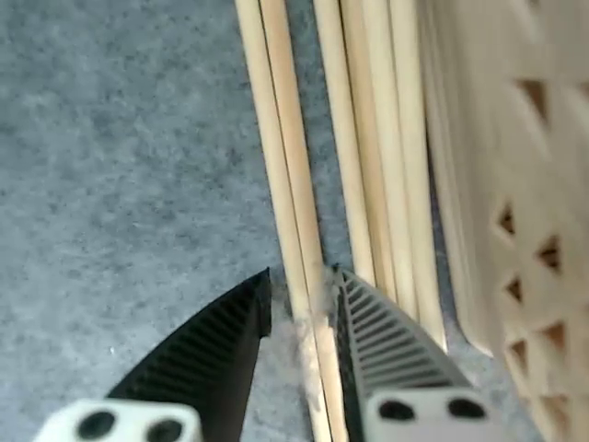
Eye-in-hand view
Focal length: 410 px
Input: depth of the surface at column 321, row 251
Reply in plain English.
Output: It's about 11.9 centimetres away.
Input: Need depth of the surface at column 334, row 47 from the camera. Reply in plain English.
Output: The surface at column 334, row 47 sits about 9.8 centimetres away.
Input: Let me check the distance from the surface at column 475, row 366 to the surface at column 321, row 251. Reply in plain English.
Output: They're about 6.0 centimetres apart.
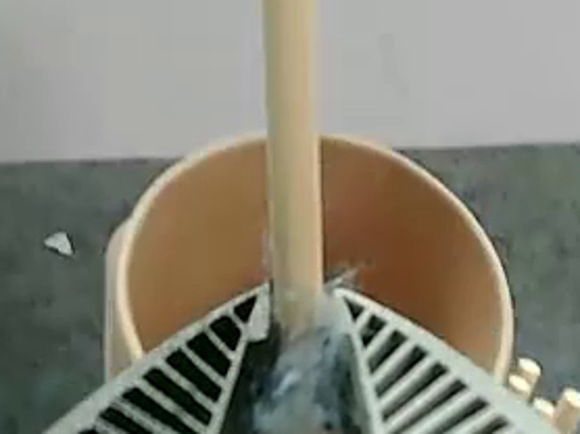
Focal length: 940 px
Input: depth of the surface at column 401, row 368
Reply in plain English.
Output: It's about 11.4 centimetres away.
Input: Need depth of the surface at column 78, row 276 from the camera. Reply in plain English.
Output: The surface at column 78, row 276 sits about 38.3 centimetres away.
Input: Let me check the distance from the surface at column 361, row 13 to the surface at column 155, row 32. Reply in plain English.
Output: They're about 8.7 centimetres apart.
